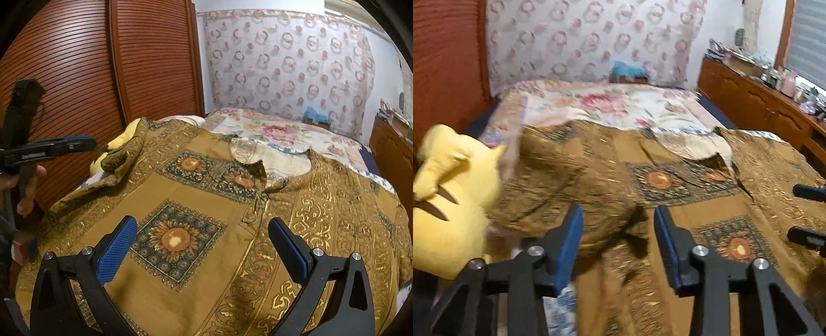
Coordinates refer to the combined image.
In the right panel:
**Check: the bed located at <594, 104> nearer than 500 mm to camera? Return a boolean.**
False

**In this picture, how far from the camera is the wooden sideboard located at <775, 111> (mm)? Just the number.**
1272

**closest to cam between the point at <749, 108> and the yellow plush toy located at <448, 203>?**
yellow plush toy located at <448, 203>

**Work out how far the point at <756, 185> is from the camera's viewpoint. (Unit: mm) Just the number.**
315

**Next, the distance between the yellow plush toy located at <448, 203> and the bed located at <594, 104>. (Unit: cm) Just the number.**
97.4

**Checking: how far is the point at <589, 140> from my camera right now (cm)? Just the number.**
30.4

